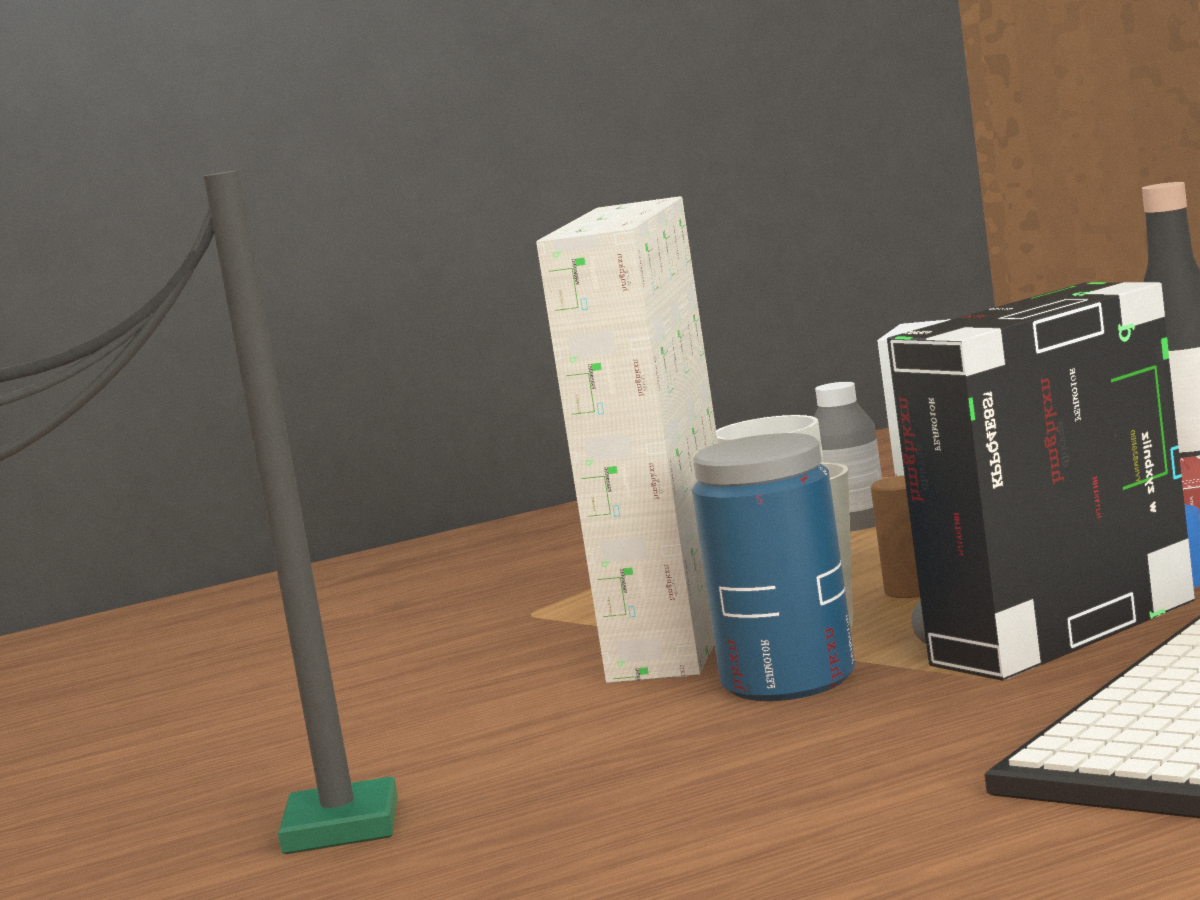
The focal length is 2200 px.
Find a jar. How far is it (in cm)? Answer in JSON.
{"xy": [772, 567], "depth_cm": 127.7}
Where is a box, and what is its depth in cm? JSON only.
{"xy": [634, 427], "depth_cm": 134.6}
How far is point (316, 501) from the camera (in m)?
1.873
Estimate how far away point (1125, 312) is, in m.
1.311
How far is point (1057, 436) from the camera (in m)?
1.283
